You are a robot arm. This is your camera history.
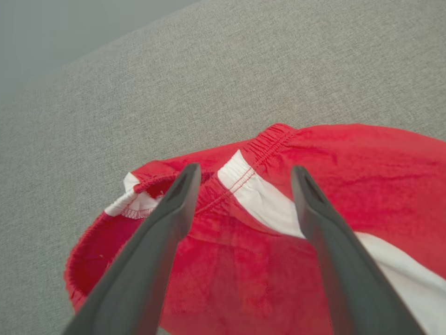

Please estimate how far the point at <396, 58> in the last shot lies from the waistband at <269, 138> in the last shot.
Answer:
0.15 meters
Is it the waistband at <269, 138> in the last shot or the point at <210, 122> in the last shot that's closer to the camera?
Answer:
the waistband at <269, 138> in the last shot
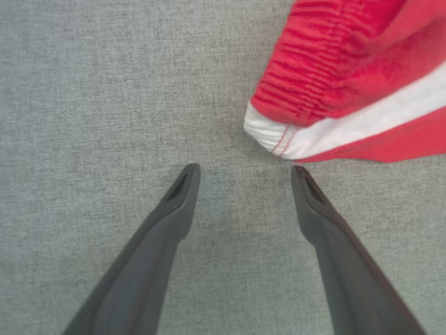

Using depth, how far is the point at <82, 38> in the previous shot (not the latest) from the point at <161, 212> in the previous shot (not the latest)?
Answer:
0.54 meters
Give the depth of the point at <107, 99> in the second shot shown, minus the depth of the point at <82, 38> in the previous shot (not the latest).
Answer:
-0.35 meters
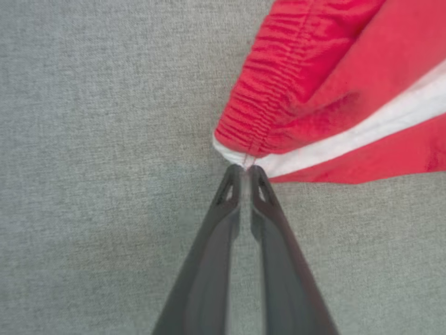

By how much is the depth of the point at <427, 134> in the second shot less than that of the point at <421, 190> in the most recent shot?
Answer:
0.02 meters
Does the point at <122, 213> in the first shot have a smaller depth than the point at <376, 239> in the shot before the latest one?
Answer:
no
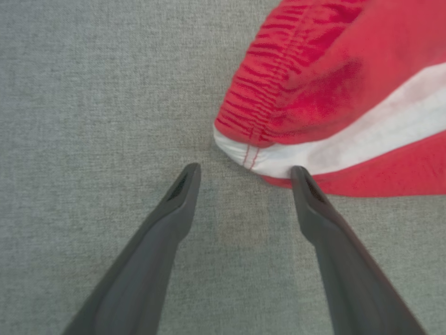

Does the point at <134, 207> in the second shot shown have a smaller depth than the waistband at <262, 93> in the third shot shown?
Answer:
no
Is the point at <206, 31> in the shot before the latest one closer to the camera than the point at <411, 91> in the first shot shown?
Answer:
yes
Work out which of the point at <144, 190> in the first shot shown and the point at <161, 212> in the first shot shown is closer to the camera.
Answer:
the point at <161, 212> in the first shot shown
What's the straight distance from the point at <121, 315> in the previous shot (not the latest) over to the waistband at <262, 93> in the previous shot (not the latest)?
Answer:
0.13 meters
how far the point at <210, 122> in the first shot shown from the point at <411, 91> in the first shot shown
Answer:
0.17 meters
